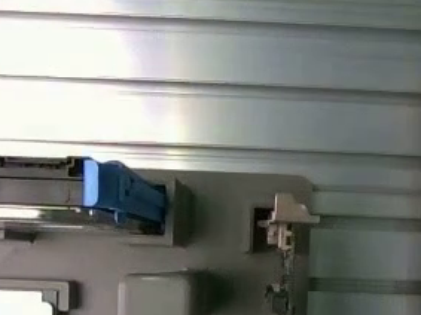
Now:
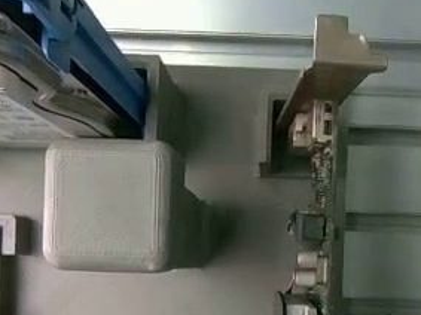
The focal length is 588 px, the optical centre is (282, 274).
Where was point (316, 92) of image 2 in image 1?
[280, 223]
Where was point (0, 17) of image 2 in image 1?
[95, 210]
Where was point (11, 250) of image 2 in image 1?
[65, 307]
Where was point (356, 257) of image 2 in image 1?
[317, 310]
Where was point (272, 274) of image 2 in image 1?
out of view
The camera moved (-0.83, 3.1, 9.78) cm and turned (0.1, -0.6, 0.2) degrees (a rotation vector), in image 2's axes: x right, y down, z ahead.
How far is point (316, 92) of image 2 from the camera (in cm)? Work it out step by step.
Same point in image 1: (280, 223)
Lens distortion: small
Corrected for the turn = (280, 223) rotated by (-0.1, 0.6, -0.2) degrees = (286, 224)
Disparity in y = 224 − 92 = 132 px
Pixels from centre = 224 − 274 = -50 px
Depth = (focal length × move down − pixels from centre × move ahead) ÷ disparity = (588 × 3.1 − (-50) × 9.78) ÷ 132 = (1822.8 − (-489)) ÷ 132 = 2311.8 ÷ 132 = 17.5 cm
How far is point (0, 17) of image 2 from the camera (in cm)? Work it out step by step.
Same point in image 1: (95, 210)
Lens distortion: too large to triangulate
Depth ≈ 12.2 cm
